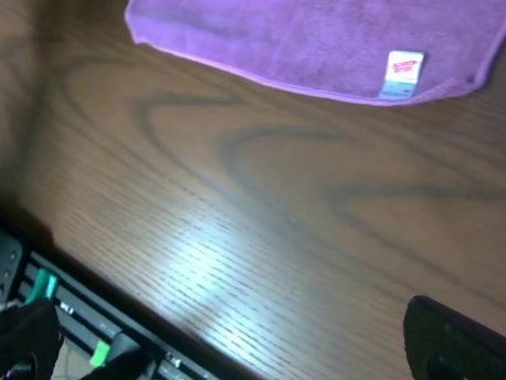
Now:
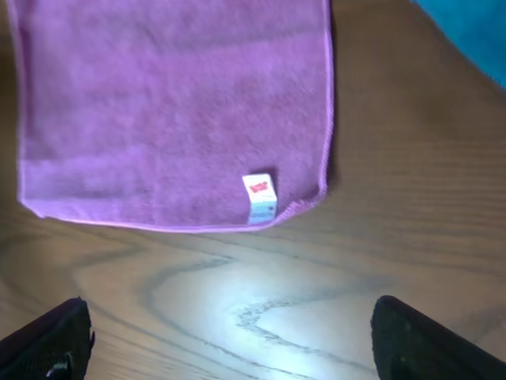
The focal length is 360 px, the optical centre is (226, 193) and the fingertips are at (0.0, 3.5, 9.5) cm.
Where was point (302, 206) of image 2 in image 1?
[442, 96]
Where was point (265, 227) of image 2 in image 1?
[397, 103]
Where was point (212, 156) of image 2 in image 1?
[359, 26]
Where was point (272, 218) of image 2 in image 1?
[407, 98]
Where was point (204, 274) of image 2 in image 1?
[301, 142]
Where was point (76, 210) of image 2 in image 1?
[186, 40]
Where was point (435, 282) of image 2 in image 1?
out of view
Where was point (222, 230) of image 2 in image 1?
[344, 99]
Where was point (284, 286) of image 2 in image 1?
[385, 174]
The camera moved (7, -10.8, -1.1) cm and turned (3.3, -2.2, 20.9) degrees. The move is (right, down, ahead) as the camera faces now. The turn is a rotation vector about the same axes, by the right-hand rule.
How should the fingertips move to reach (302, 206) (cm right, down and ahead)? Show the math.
Match in image 1: (442, 96)
Lens distortion: small
Without the rotation = (442, 96) rotated by (-3.3, 2.2, -20.9) degrees = (411, 43)
Shift in y = 43 - 206 = -163 px
Pixels from centre = 43 - 193 = -150 px
Depth = (focal length · move down - pixels from centre · move ahead) / shift = (360 · (-10.8) - (-150) · (-1.1)) / (-163) = (-3888 - 165) / (-163) = -4053 / (-163) = 24.9 cm
Right of the camera = (x - centre x) · depth / focal length = (302 - 226) · 24.9 / 360 = 5.3 cm
Down from the camera = (y - centre y) · depth / focal length = (206 - 193) · 24.9 / 360 = 0.9 cm
From the fingertips = (right, down, depth) - fingertips = (5.3, 0.9, 24.9) - (0.0, 3.5, 9.5) = (5.3, -2.6, 15.4) cm
Would closing now pinch that exact spot? no
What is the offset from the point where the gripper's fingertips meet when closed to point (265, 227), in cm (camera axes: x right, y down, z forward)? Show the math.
Match in image 1: (397, 103)
Lens distortion: small
Without the rotation = (397, 103) rotated by (-3.3, 2.2, -20.9) degrees = (371, 66)
Shift in y = 66 - 227 = -161 px
Pixels from centre = 66 - 193 = -127 px
Depth = (focal length · move down - pixels from centre · move ahead) / shift = (360 · (-10.8) - (-127) · (-1.1)) / (-161) = (-3888 - 139.7) / (-161) = -4027.7 / (-161) = 25.0 cm
Right of the camera = (x - centre x) · depth / focal length = (265 - 226) · 25.0 / 360 = 2.7 cm
Down from the camera = (y - centre y) · depth / focal length = (227 - 193) · 25.0 / 360 = 2.4 cm
From the fingertips = (right, down, depth) - fingertips = (2.7, 2.4, 25.0) - (0.0, 3.5, 9.5) = (2.7, -1.1, 15.5) cm
Would closing now pinch that exact spot? no
